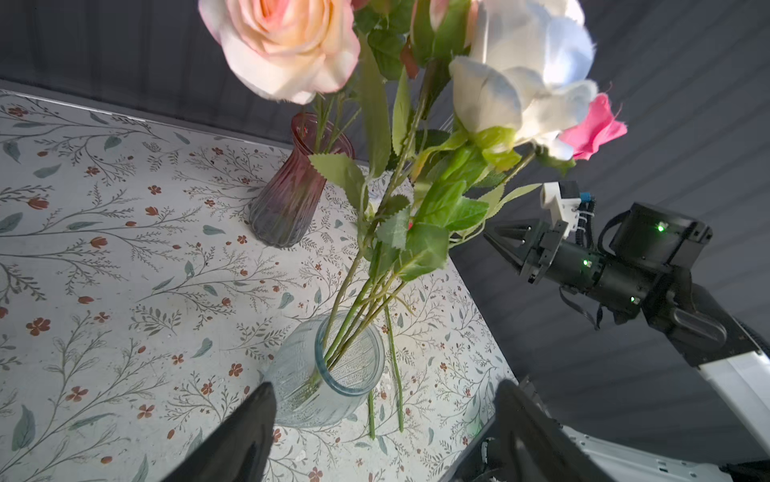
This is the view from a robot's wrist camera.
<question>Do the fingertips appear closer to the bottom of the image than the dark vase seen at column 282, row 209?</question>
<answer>yes</answer>
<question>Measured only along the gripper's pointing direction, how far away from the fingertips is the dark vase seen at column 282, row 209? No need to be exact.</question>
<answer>36 centimeters</answer>
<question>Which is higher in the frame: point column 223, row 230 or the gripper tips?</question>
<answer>point column 223, row 230</answer>
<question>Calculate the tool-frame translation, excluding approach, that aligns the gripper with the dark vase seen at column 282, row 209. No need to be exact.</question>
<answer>left by 16 centimeters / down by 7 centimeters</answer>
